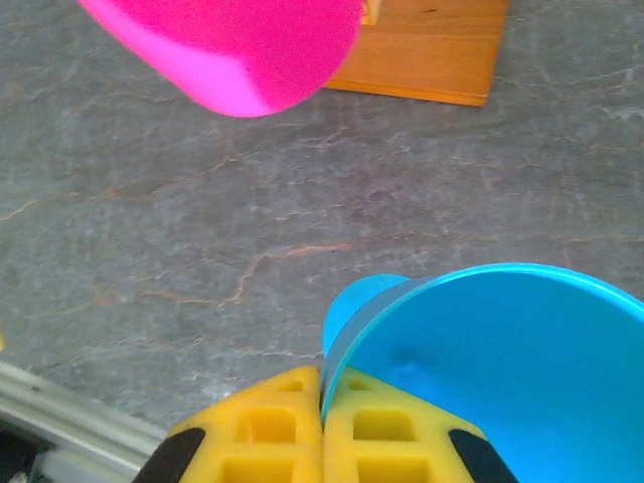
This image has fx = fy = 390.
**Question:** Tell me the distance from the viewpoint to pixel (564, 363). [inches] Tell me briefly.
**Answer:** It's about 4.1 in away.

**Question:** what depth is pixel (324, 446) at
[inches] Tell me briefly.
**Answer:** That's 2.4 in.

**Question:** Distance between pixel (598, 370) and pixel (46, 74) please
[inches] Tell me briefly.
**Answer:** Around 20.5 in, point to point.

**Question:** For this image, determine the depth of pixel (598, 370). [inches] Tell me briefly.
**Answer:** Roughly 3.9 in.

